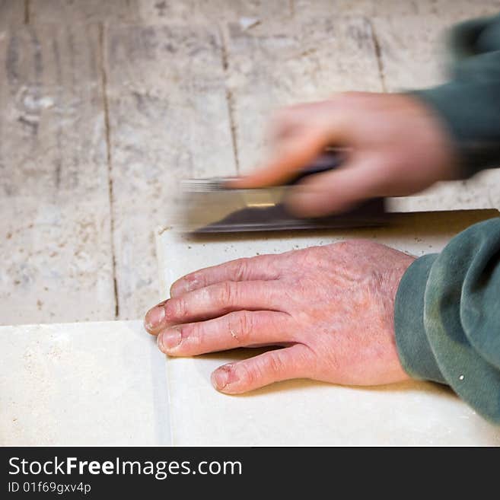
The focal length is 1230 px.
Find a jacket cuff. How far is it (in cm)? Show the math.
Location: (414, 323)
Edge pixels: (412, 263), (417, 377)
Span in pixels = √((417 − 412)² + (377 − 263)²) = 114 px
Actual span ≈ 8.7 cm
Depth = focal length × actual span ÷ span in pixels = 1230 × 8.7 ÷ 114 = 93.9 cm
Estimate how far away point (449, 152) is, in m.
1.020
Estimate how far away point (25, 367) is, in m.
0.996
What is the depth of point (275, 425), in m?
0.926
